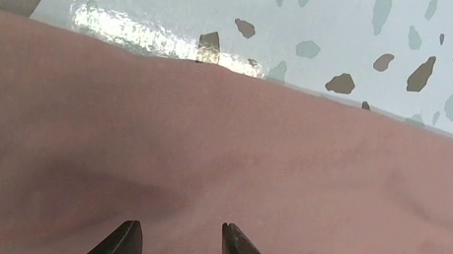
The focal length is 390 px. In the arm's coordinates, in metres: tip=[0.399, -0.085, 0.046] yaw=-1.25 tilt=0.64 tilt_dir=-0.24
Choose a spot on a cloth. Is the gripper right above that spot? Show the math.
Cloth: at (32, 135)
Where the gripper would land: (156, 197)
Offset right in the picture ≈ -0.049 m
Offset up in the picture ≈ 0.034 m
Picture right, in the arm's axes = (cos(yaw), sin(yaw)) = (cos(-1.25), sin(-1.25)) = (0.315, -0.949)
Picture up, in the arm's axes = (-sin(yaw), cos(yaw)) = (0.949, 0.315)
Move = offset right · picture right + offset up · picture up = -0.049 · (0.315, -0.949) + 0.034 · (0.949, 0.315) = (0.017, 0.057) m
New position = tip + move = (0.399, -0.085) + (0.017, 0.057) = (0.416, -0.028) m
Length of the move = √(0.017² + 0.057²) = 0.059 m
Lined up (within 0.02 m)? 0.059 ≥ 0.02, so no
